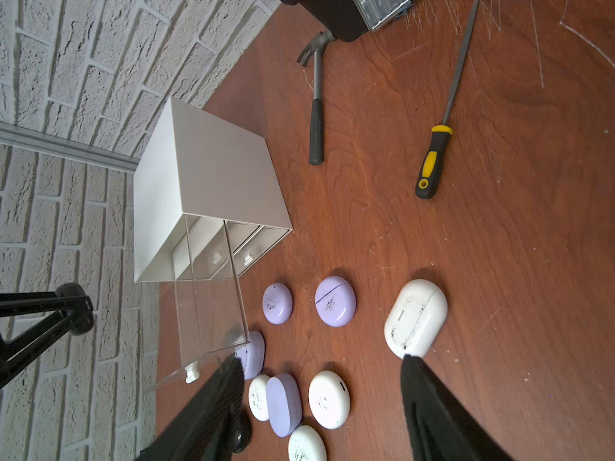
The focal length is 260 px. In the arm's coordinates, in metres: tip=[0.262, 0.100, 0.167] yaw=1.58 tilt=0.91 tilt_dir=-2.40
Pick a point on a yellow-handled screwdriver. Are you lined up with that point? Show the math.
Yellow-handled screwdriver: pixel (426, 186)
Spot straight below the gripper: (446, 320)
Gap right in the picture ≈ -0.009 m
Gap up in the picture ≈ 0.104 m
Picture right, in the arm's axes = (cos(yaw), sin(yaw)) = (cos(1.58), sin(1.58)) = (-0.009, 1.000)
Picture up, in the arm's axes = (-sin(yaw), cos(yaw)) = (-1.000, -0.009)
Move = gap right · picture right + gap up · picture up = -0.009 · (-0.009, 1.000) + 0.104 · (-1.000, -0.009) = (-0.104, -0.010) m
Target = tip + move = (0.262, 0.100) + (-0.104, -0.010) = (0.158, 0.090) m
Length of the move = √((-0.104)² + (-0.010)²) = 0.104 m
Lined up (within 0.02 m)? 0.104 ≥ 0.02, so no
